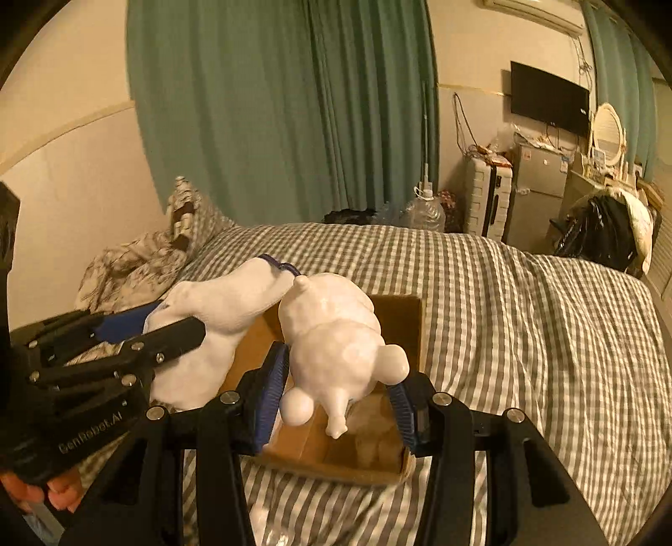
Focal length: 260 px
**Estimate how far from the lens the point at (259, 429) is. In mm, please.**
approximately 70 millimeters

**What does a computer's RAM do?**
It temporarily holds the data and programs the computer is currently using.

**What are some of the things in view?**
Robot grippers, white figures, an open box, a bed, curtains, a suitcase, a screen, a mirror, a small fridge and a black plastic bag.

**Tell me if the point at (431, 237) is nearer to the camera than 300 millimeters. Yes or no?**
no

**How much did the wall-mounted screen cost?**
The photo can't show what the screen cost.

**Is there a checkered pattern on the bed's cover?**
Yes, it is checkered.

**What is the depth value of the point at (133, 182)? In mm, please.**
approximately 566 millimeters

